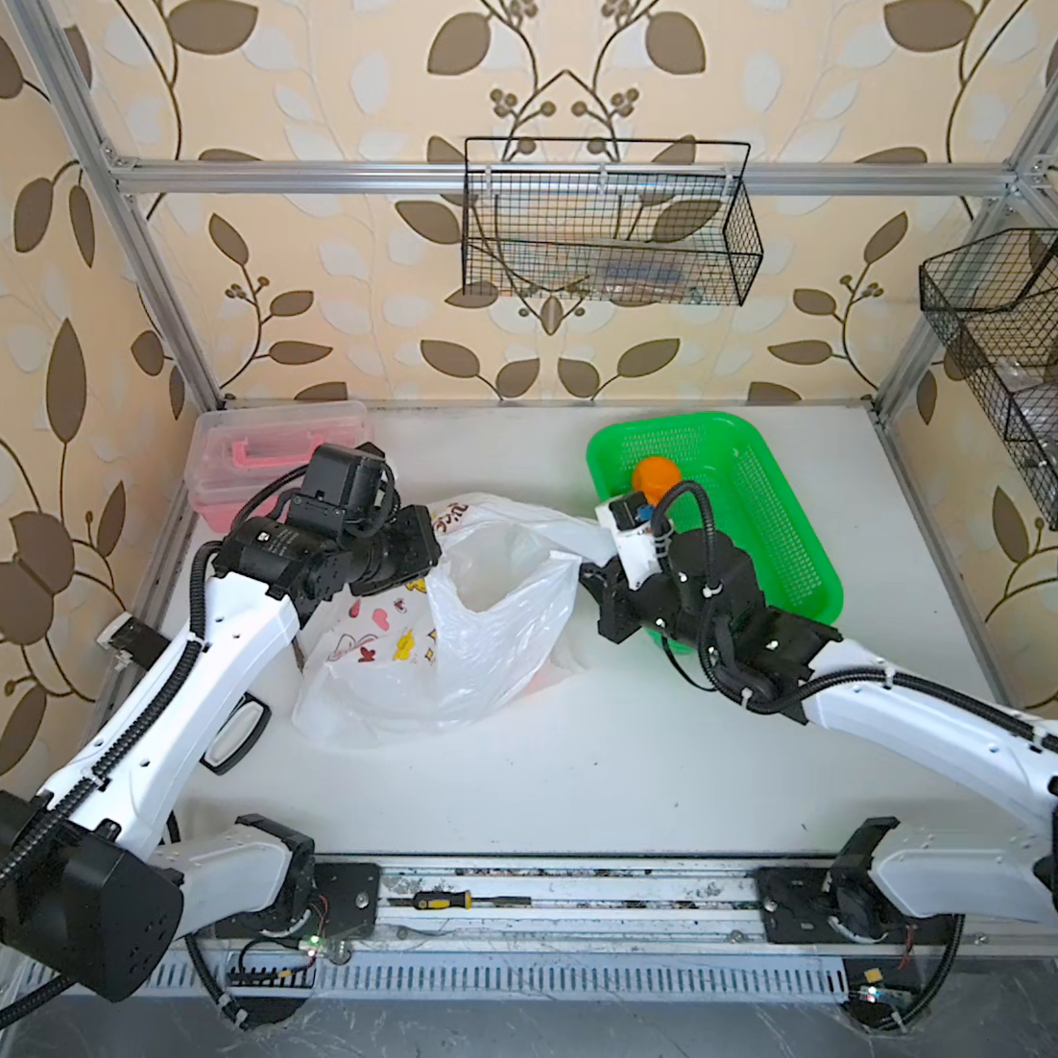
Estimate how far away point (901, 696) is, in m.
0.518
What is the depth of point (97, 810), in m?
0.402
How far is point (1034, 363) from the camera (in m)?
0.848
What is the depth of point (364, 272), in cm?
106.7
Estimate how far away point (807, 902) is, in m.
0.726
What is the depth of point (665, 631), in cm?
67.9
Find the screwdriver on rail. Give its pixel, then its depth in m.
(429, 901), 0.745 m
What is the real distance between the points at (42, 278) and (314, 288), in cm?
36.4
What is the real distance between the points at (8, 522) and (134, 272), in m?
0.434
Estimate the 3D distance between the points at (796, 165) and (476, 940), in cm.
100.6
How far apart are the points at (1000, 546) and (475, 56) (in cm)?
95.9
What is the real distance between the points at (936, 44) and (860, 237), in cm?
25.3
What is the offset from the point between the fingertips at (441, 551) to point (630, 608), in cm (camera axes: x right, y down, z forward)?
19.6, 4.8, -7.8
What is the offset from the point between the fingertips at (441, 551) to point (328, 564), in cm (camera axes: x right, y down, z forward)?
-6.5, -1.6, -24.1
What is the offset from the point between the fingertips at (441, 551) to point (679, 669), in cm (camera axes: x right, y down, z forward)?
24.6, 11.1, -7.3
